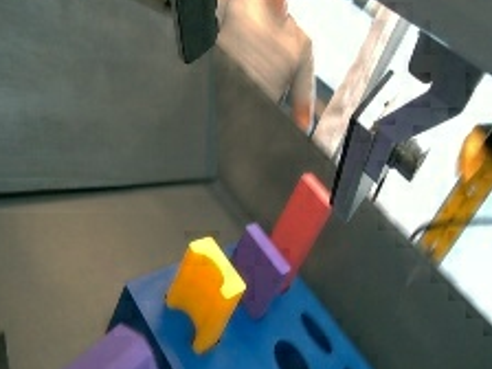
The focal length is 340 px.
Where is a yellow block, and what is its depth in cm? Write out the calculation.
Location: (207, 286)
Endpoints: (174, 279), (234, 311)
Apparent size = sqrt((234 - 174)**2 + (311 - 279)**2) = 68 px
Real size ~ 5.5 cm
Distance = focal length * real size / apparent size = 340 * 5.5 / 68 = 27.5 cm
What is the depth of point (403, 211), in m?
0.97
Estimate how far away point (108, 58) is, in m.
0.45
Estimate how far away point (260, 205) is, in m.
0.58
